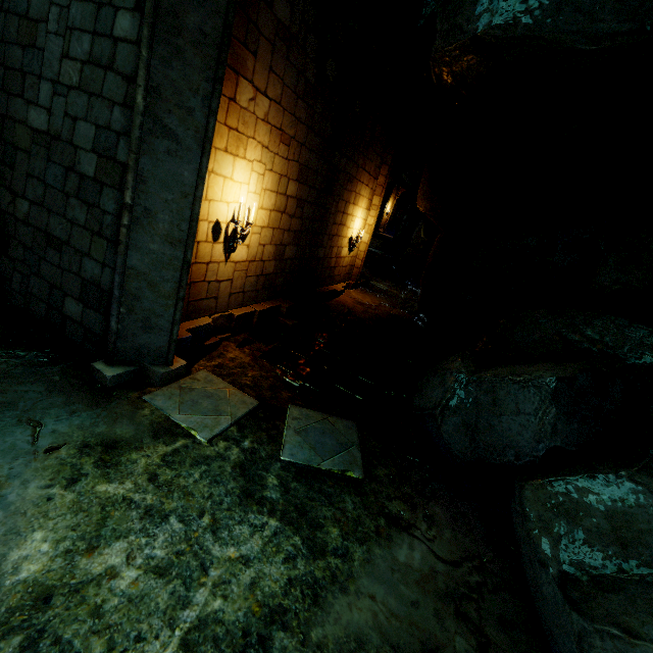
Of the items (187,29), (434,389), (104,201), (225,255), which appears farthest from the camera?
(225,255)

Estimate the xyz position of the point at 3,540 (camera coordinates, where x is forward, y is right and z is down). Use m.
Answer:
(2.42, -2.39, 1.58)

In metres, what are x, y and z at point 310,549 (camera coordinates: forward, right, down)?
(3.20, -0.15, 2.18)

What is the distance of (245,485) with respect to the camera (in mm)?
3553

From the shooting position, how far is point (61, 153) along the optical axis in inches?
176

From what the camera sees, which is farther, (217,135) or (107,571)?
(217,135)

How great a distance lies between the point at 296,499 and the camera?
365 cm

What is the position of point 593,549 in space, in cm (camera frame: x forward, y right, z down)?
(307, 251, 210)

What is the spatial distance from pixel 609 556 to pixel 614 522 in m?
0.29

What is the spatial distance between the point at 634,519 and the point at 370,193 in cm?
1046

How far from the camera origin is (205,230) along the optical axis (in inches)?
199

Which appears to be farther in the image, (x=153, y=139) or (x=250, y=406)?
(x=250, y=406)

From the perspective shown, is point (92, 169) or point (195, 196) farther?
point (92, 169)

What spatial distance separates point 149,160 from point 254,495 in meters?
3.87

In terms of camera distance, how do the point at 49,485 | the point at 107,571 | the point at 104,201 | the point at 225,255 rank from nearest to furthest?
the point at 107,571, the point at 49,485, the point at 104,201, the point at 225,255

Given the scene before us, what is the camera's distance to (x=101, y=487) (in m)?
3.00

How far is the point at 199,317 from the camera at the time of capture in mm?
5648

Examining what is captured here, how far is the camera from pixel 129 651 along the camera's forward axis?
6.93 feet

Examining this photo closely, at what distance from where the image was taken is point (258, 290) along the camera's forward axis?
23.1ft

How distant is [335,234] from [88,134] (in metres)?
6.40

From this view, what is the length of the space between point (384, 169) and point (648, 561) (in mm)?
11309

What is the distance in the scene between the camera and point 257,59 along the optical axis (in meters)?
4.74

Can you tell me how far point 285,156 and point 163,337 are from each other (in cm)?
403
